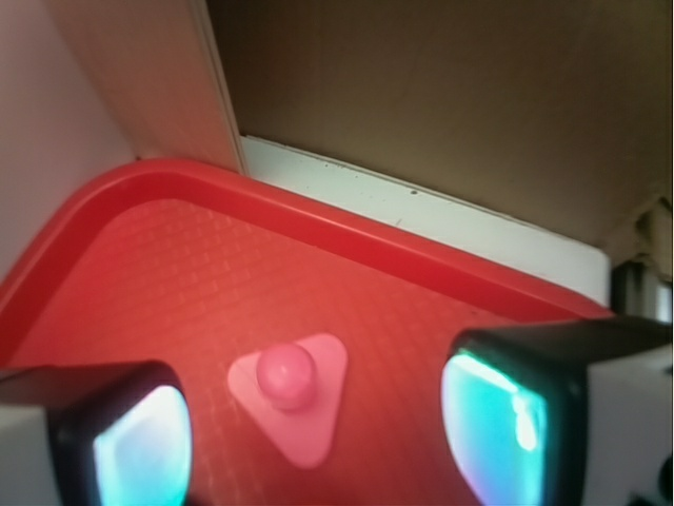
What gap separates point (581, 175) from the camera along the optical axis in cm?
15.6

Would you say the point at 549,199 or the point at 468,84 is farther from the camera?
the point at 549,199

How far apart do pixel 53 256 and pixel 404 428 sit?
184mm

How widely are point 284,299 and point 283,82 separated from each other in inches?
4.40

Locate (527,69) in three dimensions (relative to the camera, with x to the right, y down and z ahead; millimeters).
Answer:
(82, -75, 130)

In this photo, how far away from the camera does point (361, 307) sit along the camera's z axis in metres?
0.165

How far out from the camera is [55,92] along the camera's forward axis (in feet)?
0.493

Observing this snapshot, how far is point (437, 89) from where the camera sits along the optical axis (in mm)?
151

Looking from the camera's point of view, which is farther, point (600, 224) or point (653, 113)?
point (600, 224)

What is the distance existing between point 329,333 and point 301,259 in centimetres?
3.9

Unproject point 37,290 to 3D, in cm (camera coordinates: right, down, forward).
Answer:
(-13.8, 1.6, 16.0)

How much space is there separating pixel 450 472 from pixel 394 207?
0.429ft

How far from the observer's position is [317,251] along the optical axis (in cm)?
17.6

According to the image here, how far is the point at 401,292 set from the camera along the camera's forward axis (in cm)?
16.7

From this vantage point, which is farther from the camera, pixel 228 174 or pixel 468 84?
pixel 228 174

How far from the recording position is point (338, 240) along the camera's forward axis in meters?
0.169

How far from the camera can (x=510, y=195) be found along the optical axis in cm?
18.3

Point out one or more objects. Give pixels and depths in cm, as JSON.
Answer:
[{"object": "pink bolt", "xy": [290, 392], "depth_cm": 10.0}]
